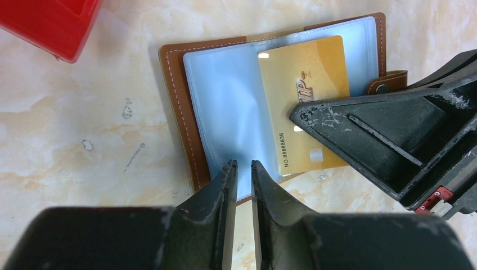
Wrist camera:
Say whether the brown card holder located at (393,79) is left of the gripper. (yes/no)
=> no
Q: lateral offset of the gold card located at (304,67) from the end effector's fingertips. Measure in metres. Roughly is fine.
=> I'd say 0.04 metres right.
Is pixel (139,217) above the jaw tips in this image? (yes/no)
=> No.
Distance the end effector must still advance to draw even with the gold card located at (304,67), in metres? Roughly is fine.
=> 0.05 metres or so.
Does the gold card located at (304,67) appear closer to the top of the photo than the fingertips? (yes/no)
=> Yes.
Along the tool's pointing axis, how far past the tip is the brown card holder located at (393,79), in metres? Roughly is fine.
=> About 0.06 metres.
